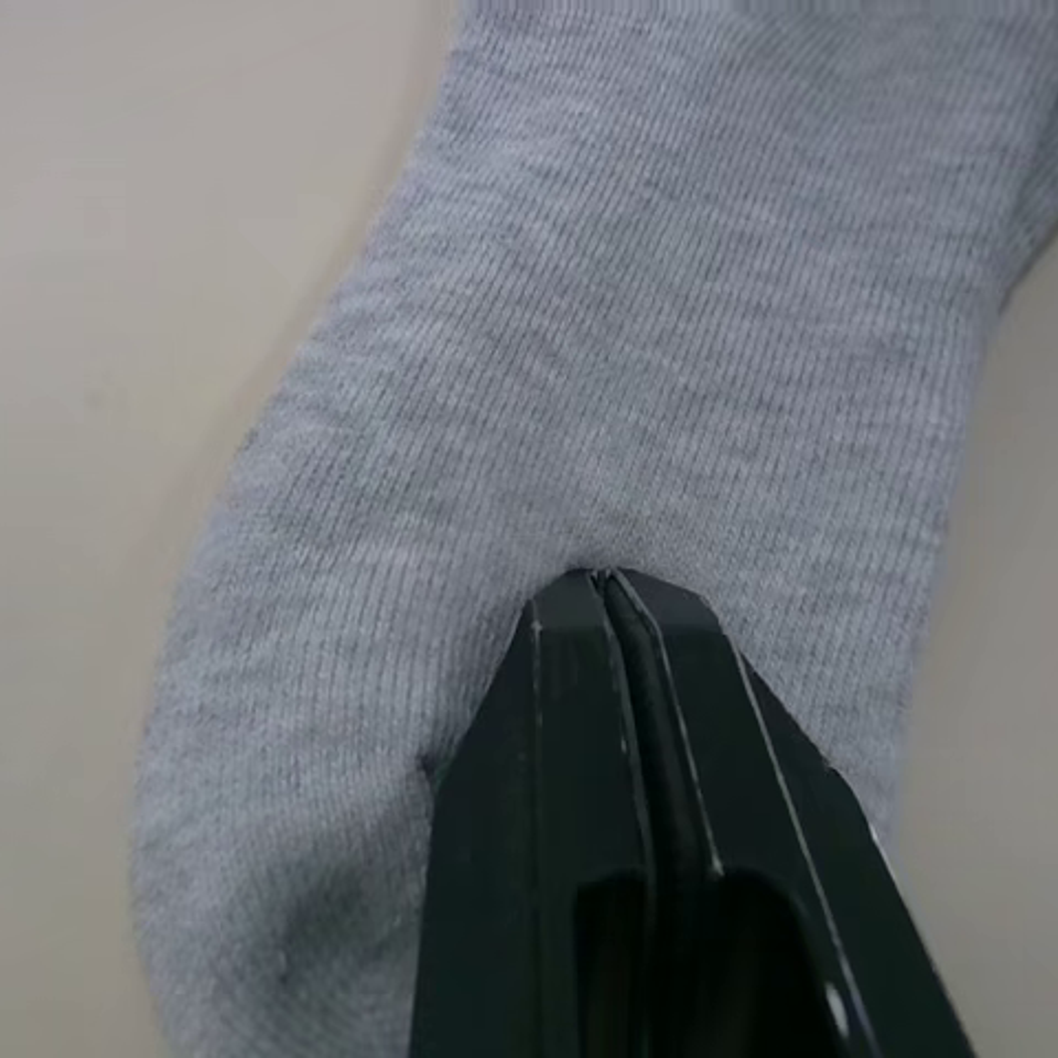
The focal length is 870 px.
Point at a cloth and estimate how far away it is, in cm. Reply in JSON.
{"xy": [662, 318], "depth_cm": 9.8}
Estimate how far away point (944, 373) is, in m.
0.10
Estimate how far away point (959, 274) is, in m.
0.10
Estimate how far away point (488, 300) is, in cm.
9.4
